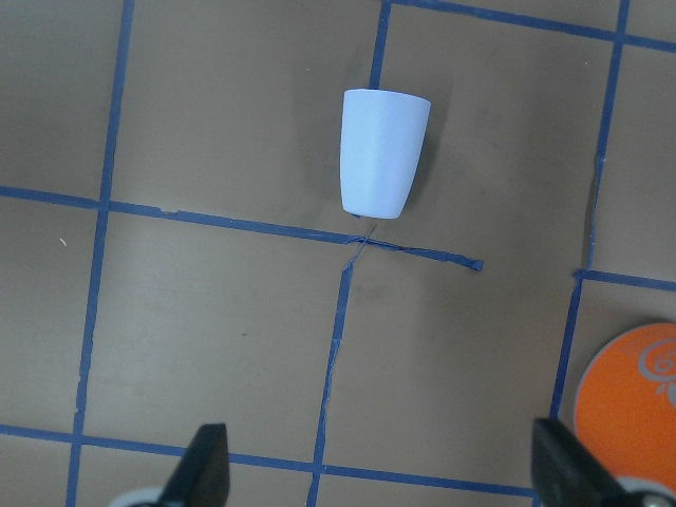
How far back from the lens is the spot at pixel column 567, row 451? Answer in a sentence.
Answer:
The range from the camera to the spot at pixel column 567, row 451 is 123 millimetres.
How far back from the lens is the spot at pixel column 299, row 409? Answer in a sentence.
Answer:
The range from the camera to the spot at pixel column 299, row 409 is 502 millimetres.
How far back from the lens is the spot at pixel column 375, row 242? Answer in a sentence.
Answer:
The range from the camera to the spot at pixel column 375, row 242 is 493 millimetres.
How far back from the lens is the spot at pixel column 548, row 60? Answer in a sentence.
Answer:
The range from the camera to the spot at pixel column 548, row 60 is 485 millimetres.
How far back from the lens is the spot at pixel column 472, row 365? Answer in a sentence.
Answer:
The range from the camera to the spot at pixel column 472, row 365 is 506 millimetres.
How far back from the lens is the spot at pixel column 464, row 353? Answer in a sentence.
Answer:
The range from the camera to the spot at pixel column 464, row 353 is 504 millimetres.
